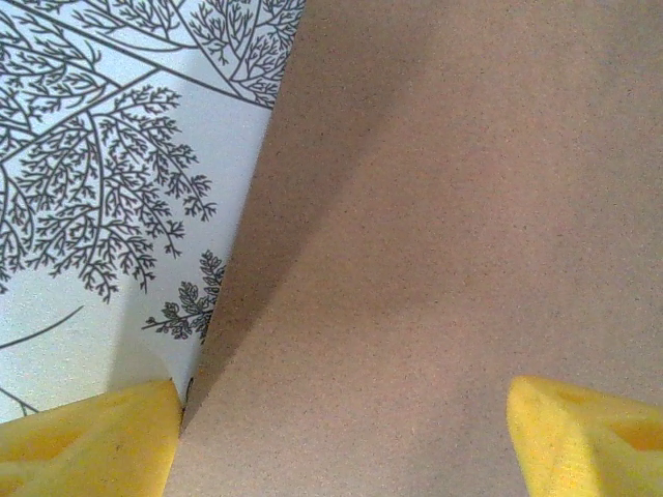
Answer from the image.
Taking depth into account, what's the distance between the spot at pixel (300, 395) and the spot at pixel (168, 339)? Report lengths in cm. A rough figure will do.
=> They're about 4 cm apart.
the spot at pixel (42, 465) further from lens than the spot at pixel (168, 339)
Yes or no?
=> No.
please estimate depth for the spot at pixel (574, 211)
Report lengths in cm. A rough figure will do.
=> Approximately 13 cm.
